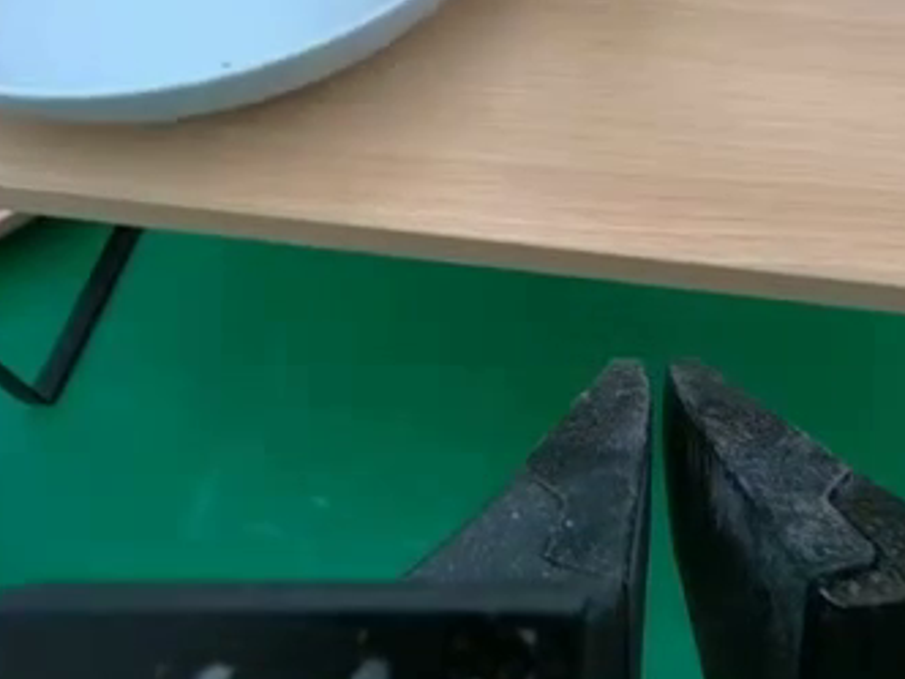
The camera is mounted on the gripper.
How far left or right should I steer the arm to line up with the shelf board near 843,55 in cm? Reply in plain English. The off-center distance of the shelf board near 843,55 from the gripper centerline is 6.6 cm right.
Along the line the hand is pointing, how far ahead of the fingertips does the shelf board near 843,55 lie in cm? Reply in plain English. The forward distance from the fingertips along the approach axis to the shelf board near 843,55 is 16.1 cm.
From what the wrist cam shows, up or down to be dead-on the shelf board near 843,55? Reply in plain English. In the camera picture, the jaws need to travel toward the shelf board near 843,55 by going up.
